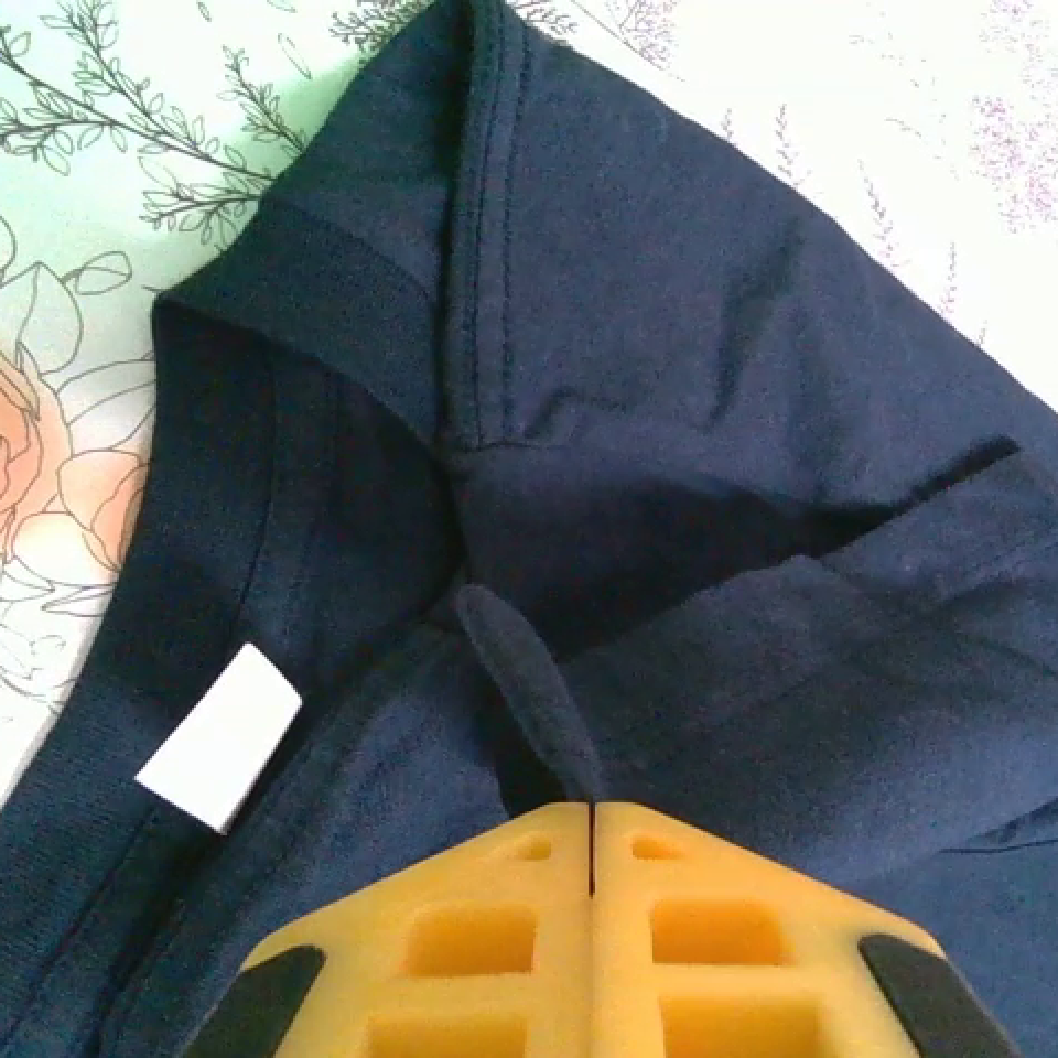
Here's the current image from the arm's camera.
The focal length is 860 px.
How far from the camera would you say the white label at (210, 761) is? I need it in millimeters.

roughly 141 millimeters

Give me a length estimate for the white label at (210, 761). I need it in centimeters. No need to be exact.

roughly 3 centimeters

